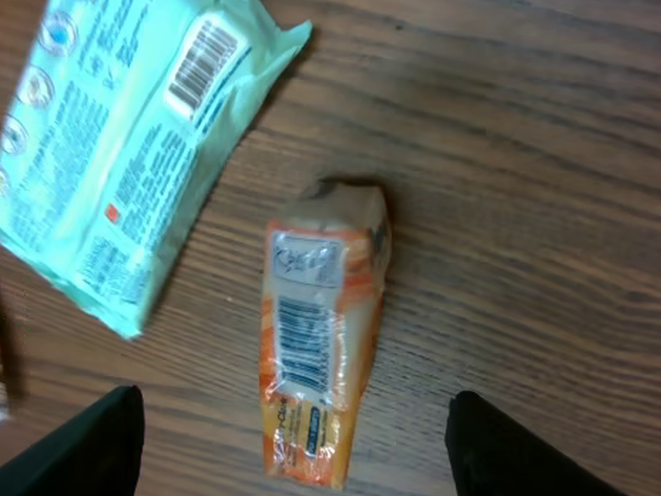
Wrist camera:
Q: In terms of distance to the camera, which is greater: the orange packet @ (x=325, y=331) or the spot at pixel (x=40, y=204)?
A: Looks like the spot at pixel (x=40, y=204).
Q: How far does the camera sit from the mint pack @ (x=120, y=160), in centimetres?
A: I'd estimate 14.7 centimetres.
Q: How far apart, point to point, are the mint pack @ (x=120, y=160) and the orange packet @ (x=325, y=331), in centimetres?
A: ~9.2 centimetres
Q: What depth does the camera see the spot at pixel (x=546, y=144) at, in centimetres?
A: It's 13.7 centimetres away.
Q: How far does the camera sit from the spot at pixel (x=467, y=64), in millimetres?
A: It's 135 millimetres away.
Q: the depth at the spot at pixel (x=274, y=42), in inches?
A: It's roughly 5.4 inches from the lens.
